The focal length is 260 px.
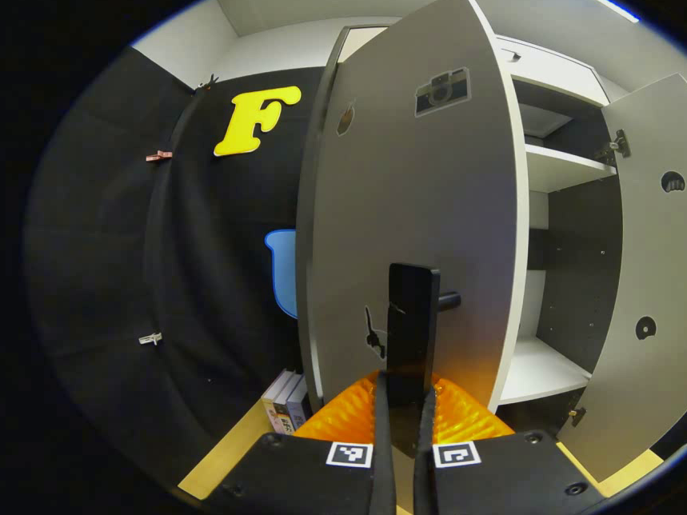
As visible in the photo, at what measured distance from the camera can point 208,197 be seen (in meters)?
0.765

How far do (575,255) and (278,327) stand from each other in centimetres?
85.9

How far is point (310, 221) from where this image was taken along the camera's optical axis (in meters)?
0.314

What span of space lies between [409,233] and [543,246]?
0.580 meters

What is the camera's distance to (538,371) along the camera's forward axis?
35.4 cm

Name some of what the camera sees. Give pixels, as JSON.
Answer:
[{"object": "wooden table", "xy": [226, 457]}]

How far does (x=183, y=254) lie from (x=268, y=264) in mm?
342

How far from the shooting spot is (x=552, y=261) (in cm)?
48.2

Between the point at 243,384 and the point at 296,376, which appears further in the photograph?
the point at 243,384

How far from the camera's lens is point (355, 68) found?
0.811 feet

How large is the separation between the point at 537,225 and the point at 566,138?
0.275 m

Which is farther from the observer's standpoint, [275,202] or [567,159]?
[275,202]

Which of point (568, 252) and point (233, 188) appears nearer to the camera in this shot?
point (568, 252)

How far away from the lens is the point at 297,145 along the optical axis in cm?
73.1

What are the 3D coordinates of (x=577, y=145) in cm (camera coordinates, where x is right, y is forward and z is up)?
(47.7, 32.0, 28.5)

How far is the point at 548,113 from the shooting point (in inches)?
13.07

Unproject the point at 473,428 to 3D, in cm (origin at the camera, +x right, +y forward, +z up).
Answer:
(4.4, 6.8, -7.5)

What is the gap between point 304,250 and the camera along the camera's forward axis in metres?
0.319
